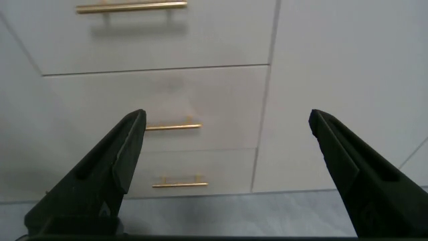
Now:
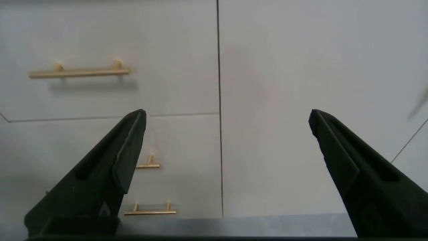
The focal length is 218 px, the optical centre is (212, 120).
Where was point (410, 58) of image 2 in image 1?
out of view
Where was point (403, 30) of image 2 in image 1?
out of view
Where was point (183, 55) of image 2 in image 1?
out of view
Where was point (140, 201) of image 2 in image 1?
[169, 173]
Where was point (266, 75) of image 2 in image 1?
[324, 14]
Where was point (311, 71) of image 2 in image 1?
[373, 8]
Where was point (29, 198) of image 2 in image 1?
[52, 174]
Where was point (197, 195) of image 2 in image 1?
[227, 166]
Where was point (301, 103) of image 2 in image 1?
[354, 50]
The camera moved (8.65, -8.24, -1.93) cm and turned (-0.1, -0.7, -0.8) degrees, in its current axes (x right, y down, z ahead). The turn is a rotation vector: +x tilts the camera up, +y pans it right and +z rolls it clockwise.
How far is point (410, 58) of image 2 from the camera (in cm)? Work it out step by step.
In image 1: out of view, so can't triangulate
Depth by eye ~ 30.6 cm
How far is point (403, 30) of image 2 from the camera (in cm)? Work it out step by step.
In image 1: out of view, so can't triangulate
Depth by eye ~ 27.6 cm
